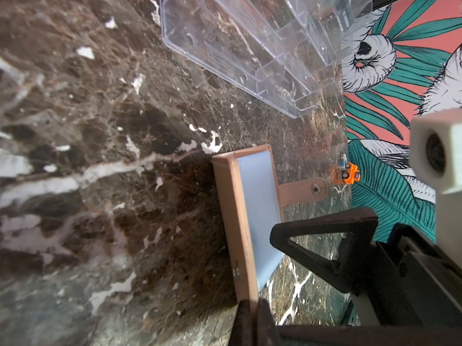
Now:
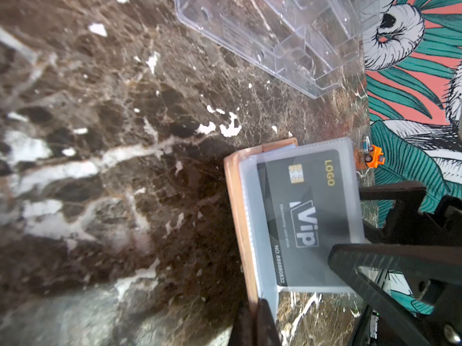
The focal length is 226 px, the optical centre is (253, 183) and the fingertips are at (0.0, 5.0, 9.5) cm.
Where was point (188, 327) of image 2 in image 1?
[162, 341]
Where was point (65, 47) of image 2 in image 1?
[53, 68]
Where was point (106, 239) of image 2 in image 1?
[83, 253]
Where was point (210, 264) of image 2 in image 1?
[186, 278]
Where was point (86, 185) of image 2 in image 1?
[66, 201]
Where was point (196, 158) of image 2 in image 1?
[177, 174]
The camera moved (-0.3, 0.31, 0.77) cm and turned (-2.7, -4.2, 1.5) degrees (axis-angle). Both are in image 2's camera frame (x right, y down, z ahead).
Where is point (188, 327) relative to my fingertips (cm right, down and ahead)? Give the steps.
Same point in image 1: (162, 341)
Lens distortion: small
Without the rotation = (162, 341) rotated by (2.7, 4.2, -1.5) degrees = (187, 324)
Parallax in y = 324 − 327 = -3 px, too small to triangulate
Depth by eye ≈ 11.2 cm
Right of the camera ≈ -3.2 cm
Down from the camera ≈ 6.7 cm
From the fingertips = (right, down, depth) − fingertips = (-3.2, 6.7, 11.2) − (0.0, 5.0, 9.5) = (-3.2, 1.7, 1.7) cm
Would closing now pinch that exact spot? no
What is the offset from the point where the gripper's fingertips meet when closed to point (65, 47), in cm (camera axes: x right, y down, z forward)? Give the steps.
Same point in image 1: (53, 68)
Lens distortion: small
Without the rotation = (53, 68) rotated by (2.7, 4.2, -1.5) degrees = (74, 67)
Parallax in y = 67 − 47 = 20 px
Pixels from centre = 67 − 183 = -116 px
Depth = (focal length × move down − pixels from centre × move ahead) / parallax = (226 × 0.31 − (-116) × 0.77) / 20 = (70.06 − (-89.32)) / 20 = 159.38 / 20 = 8.0 cm
Right of the camera ≈ -6.6 cm
Down from the camera ≈ -4.5 cm
From the fingertips = (right, down, depth) − fingertips = (-6.6, -4.5, 8.0) − (0.0, 5.0, 9.5) = (-6.6, -9.5, -1.5) cm
Would closing now pinch that exact spot? no
